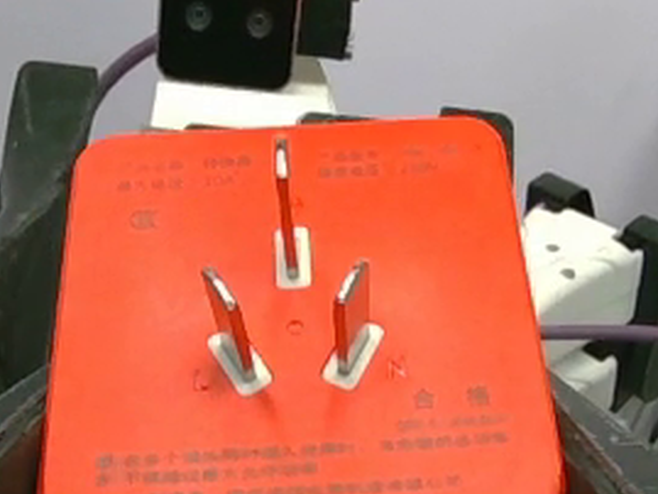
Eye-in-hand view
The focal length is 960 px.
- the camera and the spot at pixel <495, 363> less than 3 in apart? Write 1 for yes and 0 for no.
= 0
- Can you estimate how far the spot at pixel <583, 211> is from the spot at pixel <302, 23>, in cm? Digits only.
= 26.6
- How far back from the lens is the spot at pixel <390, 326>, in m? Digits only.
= 0.113
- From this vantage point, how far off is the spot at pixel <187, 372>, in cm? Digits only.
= 11.1
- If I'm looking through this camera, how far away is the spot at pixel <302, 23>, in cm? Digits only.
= 28.9
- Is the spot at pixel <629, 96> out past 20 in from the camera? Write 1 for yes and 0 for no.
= 1
